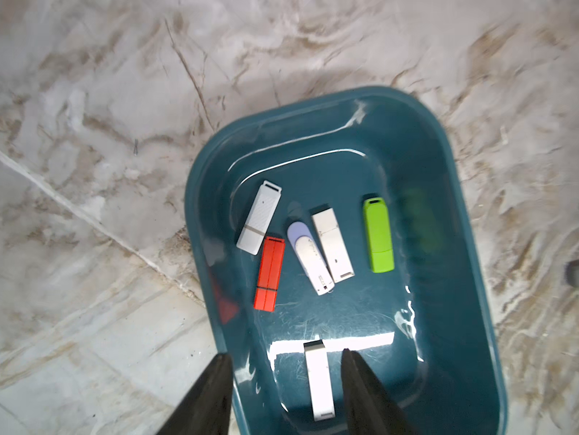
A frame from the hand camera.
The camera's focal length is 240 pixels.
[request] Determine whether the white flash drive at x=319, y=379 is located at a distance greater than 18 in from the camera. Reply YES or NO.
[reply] NO
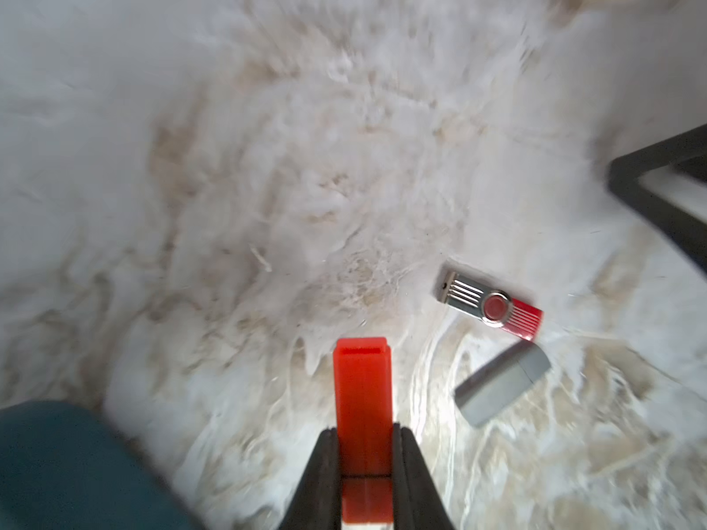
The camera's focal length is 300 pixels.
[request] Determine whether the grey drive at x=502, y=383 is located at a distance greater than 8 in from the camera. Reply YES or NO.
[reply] NO
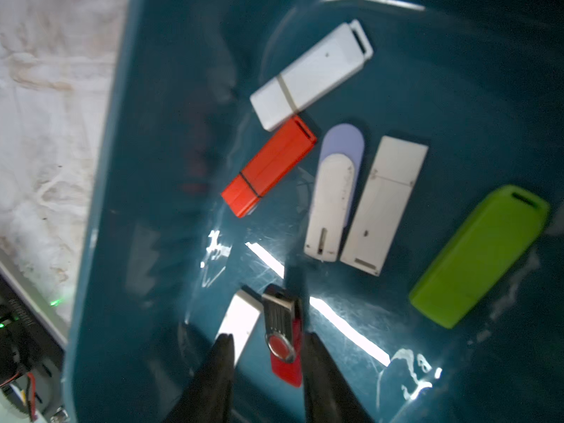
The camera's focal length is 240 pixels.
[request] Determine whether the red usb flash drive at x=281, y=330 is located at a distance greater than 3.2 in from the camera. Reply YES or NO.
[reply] YES
